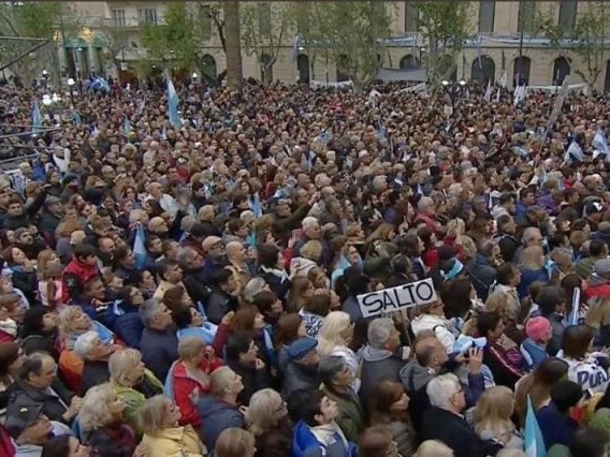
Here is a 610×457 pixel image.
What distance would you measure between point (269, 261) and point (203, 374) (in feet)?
6.61

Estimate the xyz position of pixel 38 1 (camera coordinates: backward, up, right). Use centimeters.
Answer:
(-3661, 1227, -1438)

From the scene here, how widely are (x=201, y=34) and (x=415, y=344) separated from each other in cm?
4089

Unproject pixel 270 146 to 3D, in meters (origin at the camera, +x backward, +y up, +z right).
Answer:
(-13.52, 1.68, -0.71)

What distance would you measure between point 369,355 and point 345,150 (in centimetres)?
945

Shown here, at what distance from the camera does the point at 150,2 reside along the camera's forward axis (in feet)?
175

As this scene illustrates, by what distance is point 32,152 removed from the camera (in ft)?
46.0

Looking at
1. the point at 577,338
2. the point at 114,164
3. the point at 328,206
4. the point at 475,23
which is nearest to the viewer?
the point at 577,338

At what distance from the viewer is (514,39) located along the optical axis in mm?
41918

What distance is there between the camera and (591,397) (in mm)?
3588

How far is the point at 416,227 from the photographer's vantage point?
7116 millimetres

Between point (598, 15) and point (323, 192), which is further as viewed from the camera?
point (598, 15)

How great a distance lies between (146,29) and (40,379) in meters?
39.2

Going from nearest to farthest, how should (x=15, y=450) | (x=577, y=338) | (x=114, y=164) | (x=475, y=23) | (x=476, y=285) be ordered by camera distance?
(x=15, y=450) → (x=577, y=338) → (x=476, y=285) → (x=114, y=164) → (x=475, y=23)

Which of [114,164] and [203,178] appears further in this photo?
[114,164]

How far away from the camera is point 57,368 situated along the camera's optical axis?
158 inches

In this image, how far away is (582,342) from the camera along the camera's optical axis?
12.3 feet

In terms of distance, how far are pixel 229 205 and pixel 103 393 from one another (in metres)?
5.25

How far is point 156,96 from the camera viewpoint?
93.9 feet

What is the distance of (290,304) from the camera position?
4924 millimetres

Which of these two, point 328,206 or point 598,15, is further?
point 598,15

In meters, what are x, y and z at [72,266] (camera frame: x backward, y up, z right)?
(-5.69, -0.32, -1.95)

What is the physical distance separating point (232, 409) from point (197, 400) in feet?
0.84
